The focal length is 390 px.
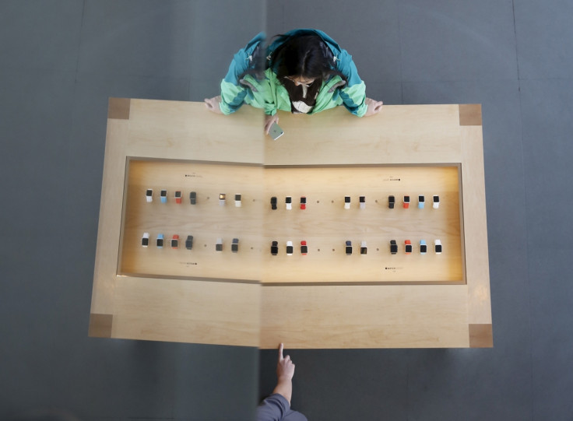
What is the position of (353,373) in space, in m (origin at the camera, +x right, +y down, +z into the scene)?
(0.46, 1.10, 2.62)

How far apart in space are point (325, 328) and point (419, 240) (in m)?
0.69

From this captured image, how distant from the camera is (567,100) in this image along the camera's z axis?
2.80 m

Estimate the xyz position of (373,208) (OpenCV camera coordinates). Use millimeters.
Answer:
(472, -13, 2105)

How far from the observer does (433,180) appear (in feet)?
6.96

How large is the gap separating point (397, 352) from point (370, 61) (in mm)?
2049

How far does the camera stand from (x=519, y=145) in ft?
9.09

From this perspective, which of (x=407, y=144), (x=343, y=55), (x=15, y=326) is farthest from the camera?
(x=407, y=144)

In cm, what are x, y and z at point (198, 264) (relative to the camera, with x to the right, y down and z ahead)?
(-18, 11, 80)

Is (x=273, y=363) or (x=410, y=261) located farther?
(x=273, y=363)

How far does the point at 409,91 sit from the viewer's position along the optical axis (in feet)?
9.11

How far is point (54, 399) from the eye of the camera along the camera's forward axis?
32 centimetres

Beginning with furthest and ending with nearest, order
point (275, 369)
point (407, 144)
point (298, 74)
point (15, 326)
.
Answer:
1. point (275, 369)
2. point (407, 144)
3. point (298, 74)
4. point (15, 326)

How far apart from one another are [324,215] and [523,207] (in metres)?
1.60

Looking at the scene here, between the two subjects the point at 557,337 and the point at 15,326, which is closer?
the point at 15,326

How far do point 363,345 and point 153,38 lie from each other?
1.80 meters

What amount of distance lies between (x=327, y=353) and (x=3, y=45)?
2605 millimetres

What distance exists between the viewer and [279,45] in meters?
1.47

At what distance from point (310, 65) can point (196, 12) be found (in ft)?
3.09

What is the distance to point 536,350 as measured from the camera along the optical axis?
2.62 meters

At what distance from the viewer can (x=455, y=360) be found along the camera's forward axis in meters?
2.62

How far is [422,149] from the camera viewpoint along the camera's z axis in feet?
6.63

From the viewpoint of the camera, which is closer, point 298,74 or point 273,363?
point 298,74
